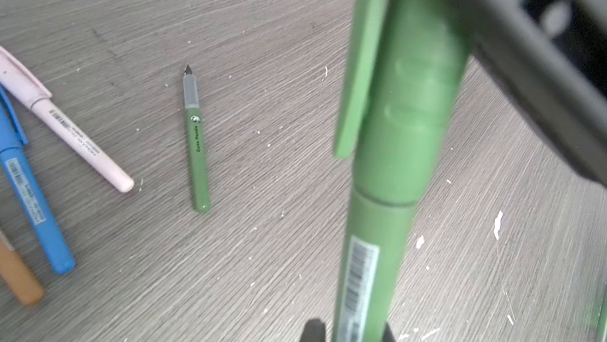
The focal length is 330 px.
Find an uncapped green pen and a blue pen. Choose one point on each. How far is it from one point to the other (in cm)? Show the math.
Uncapped green pen: pixel (197, 155), depth ~ 26.6 cm
Blue pen: pixel (21, 180), depth ~ 20.9 cm
Offset in the image plane ~ 8.8 cm
Depth offset = 26.6 - 20.9 = 5.7 cm
Total distance = sqrt(offset in the image plane**2 + depth offset**2) = sqrt(8.8**2 + 5.7**2) = 10.5 cm
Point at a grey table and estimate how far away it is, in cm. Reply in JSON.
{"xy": [215, 329], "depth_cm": 22.3}
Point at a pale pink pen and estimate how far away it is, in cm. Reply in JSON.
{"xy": [62, 124], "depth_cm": 23.3}
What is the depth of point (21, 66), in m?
0.242
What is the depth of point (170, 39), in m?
0.304
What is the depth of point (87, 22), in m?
0.279
